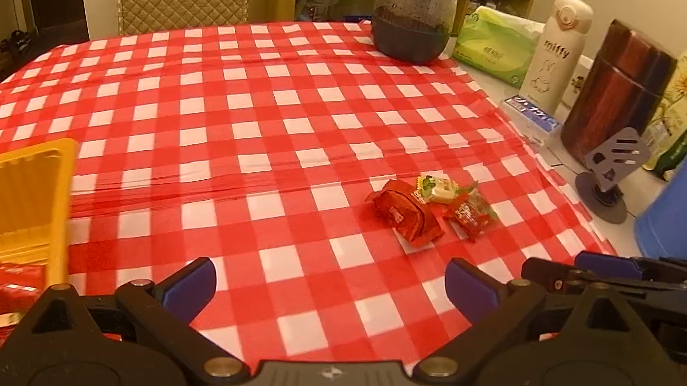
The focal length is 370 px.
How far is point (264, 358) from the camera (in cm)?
21.1
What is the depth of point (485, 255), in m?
0.294
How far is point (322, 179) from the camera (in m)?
0.334
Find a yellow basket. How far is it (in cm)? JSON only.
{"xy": [16, 181], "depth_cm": 21.7}
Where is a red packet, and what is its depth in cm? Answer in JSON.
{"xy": [399, 206], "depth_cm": 29.5}
